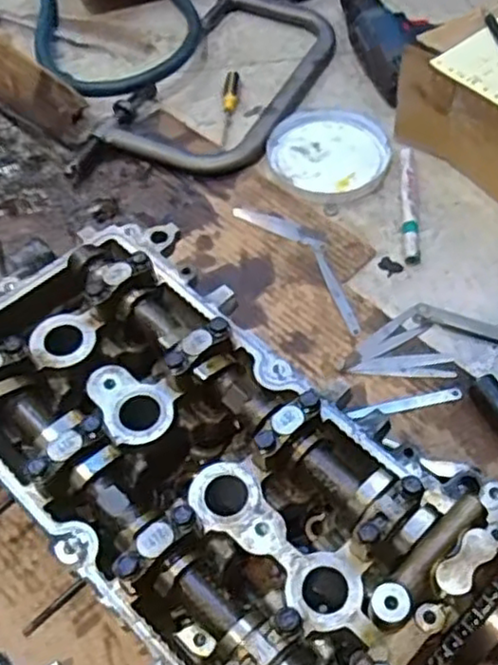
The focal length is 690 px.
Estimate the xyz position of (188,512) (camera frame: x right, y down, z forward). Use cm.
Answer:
(-3.1, 9.3, 35.4)

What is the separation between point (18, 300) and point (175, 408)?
0.138 m

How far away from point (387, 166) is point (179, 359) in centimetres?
37.9

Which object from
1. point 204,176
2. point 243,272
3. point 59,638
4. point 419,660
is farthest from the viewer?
point 204,176

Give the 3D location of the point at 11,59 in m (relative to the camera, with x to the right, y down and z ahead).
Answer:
(-0.245, -0.283, 0.763)

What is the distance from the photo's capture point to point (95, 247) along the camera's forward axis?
48.3 cm

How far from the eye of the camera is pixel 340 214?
669mm

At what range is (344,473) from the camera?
37.7 cm

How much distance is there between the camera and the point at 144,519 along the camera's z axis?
36.6 cm

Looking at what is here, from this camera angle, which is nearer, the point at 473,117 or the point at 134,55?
the point at 473,117

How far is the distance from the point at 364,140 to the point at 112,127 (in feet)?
0.855

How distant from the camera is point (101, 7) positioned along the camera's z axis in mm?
877

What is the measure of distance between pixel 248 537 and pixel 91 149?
0.485 meters

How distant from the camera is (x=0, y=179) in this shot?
724 millimetres

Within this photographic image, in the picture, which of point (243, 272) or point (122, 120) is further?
point (122, 120)

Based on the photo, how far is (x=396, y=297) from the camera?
60.7 centimetres

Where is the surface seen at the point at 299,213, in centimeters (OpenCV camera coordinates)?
(5.0, -11.4, 67.0)

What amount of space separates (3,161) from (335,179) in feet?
1.111

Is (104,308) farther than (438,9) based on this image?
No

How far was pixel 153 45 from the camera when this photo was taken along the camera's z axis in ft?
2.784

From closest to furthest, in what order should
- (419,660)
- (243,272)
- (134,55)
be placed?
(419,660) < (243,272) < (134,55)

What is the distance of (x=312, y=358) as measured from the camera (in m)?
0.572

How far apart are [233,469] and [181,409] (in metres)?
0.056
